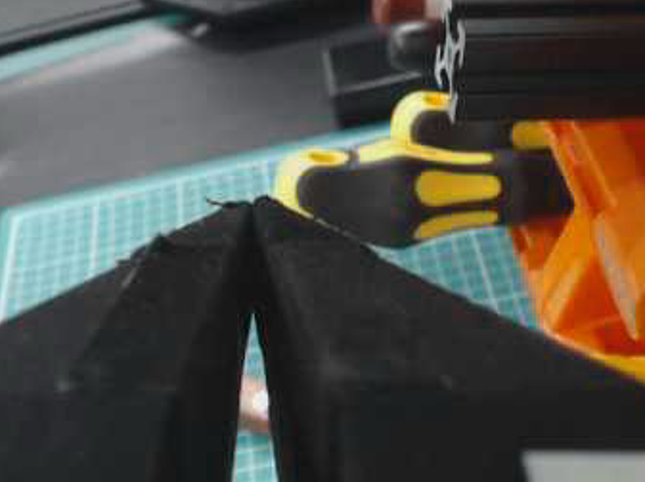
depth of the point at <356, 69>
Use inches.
26.7 inches
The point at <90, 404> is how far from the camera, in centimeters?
7.9 centimeters
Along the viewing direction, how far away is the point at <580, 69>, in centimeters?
22.7 centimeters
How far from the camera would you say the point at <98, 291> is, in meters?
0.109 meters
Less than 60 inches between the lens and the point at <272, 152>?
yes
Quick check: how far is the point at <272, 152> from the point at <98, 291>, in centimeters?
56.0 centimeters
